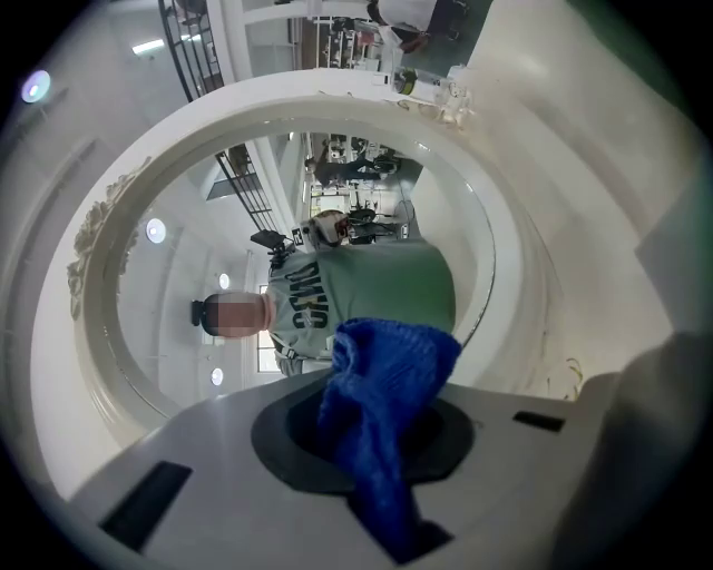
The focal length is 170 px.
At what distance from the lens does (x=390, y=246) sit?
25.06 inches

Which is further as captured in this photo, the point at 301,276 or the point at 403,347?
the point at 301,276

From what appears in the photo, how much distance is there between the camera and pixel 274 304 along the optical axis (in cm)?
57.8

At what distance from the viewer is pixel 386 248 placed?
62.5 cm

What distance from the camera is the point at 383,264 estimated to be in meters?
0.574

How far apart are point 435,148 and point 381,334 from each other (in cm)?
29.8

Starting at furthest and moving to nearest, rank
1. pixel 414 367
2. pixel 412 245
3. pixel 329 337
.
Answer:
pixel 412 245 → pixel 329 337 → pixel 414 367

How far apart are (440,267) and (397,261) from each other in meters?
0.156

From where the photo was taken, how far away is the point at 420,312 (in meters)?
0.530

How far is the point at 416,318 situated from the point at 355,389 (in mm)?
504

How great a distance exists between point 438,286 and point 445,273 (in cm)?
5.5

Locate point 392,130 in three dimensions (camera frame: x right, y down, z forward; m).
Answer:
(0.063, -0.265, 0.230)

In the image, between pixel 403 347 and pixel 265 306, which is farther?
pixel 265 306

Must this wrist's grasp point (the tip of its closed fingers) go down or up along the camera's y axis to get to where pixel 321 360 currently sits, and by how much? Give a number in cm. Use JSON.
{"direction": "down", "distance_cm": 19.6}

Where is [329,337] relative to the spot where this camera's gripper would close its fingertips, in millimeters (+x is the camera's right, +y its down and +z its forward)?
(-93, 120, 406)

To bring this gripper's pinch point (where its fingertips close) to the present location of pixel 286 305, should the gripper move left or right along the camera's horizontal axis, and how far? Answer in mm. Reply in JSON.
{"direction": "left", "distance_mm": 251}

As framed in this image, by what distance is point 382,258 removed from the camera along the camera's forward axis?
23.09 inches

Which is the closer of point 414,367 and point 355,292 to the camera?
point 414,367

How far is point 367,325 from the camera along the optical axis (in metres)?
0.098

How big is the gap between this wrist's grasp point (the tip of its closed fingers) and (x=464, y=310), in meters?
0.508

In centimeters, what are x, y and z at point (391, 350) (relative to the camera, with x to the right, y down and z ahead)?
(1.8, 3.4, 8.2)

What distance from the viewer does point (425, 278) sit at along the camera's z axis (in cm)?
54.6

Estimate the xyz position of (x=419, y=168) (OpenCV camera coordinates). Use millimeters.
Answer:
(901, -1638, 2050)

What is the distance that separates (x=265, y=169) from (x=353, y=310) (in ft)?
14.915

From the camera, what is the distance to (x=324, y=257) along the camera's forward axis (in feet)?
1.954

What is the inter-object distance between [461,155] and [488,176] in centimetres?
5.6

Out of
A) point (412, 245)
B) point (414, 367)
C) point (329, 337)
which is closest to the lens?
point (414, 367)
